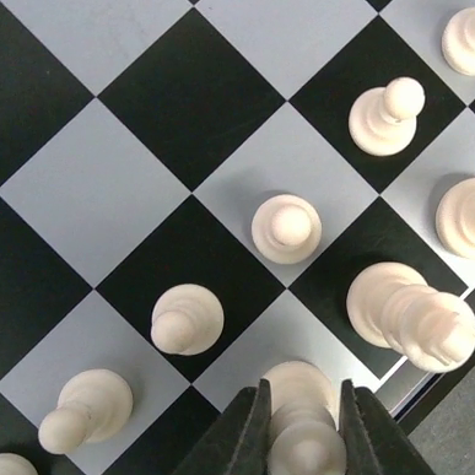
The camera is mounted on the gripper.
Give the along-axis distance from the fingertip plane to the board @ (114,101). Report lengths in centimetres. No need to be exact. -> 4
Camera view: the board left or right of the gripper? -> left
Which one, up or down in the camera frame, makes the tool point straight at the board? -> up
